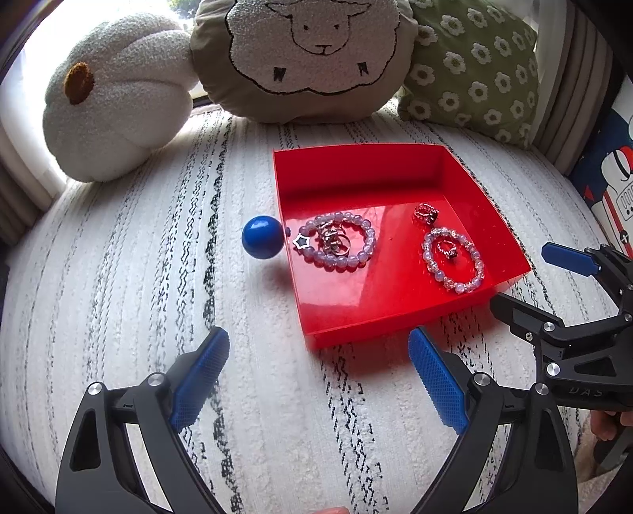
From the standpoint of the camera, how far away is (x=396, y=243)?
22.2 cm

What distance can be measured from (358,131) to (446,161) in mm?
161

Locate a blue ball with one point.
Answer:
(262, 236)

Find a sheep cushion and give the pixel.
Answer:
[309, 51]

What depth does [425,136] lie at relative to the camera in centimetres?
34.6

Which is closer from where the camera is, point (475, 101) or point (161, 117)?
point (161, 117)

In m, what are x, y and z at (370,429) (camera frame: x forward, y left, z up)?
(0.141, -0.040, -0.120)

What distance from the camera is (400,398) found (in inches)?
6.00

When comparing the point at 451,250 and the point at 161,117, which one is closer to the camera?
the point at 451,250

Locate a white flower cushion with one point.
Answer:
[115, 99]

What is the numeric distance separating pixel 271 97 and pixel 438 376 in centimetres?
36.5

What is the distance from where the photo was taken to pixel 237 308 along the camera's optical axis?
0.191m

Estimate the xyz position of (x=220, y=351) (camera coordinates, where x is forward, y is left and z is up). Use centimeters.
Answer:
(10.1, 4.3, -4.1)

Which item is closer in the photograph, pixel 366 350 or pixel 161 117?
pixel 366 350

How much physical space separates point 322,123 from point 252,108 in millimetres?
115

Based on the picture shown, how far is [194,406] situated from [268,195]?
0.228 metres

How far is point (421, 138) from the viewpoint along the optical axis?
33.9cm

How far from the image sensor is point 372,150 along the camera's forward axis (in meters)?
0.230

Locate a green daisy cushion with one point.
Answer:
(470,71)

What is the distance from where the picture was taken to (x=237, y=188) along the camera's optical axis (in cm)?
26.7

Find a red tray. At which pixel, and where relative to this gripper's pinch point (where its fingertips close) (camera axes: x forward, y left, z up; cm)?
[356, 162], offset (10.8, -4.3, 14.0)

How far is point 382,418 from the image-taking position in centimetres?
14.5
